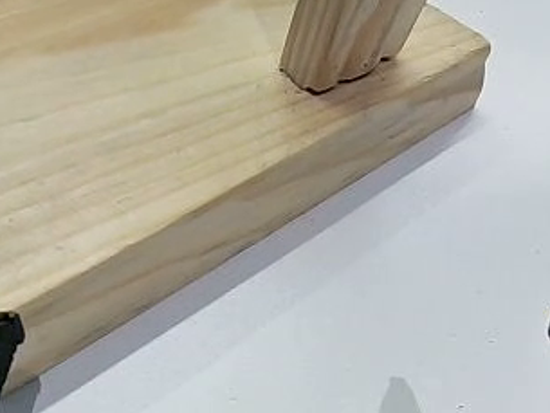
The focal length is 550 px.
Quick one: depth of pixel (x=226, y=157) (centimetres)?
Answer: Looks like 14.9 cm.
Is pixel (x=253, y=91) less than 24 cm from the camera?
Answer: yes
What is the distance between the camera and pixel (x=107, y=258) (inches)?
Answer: Looks like 4.9 in.
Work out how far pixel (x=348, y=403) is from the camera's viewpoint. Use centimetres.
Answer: Looks like 12.9 cm.
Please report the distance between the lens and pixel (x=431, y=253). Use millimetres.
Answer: Its depth is about 160 mm.
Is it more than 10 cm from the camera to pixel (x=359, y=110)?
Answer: yes
